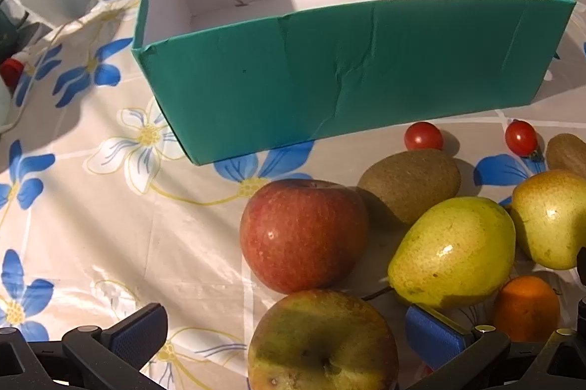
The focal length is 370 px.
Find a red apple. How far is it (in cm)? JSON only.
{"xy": [304, 232], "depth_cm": 16.7}
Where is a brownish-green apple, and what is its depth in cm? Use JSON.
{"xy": [321, 348], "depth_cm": 14.5}
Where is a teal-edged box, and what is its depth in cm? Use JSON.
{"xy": [285, 25], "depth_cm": 16.6}
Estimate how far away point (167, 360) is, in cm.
20.2
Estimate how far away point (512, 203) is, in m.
0.192
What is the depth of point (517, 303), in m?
0.164
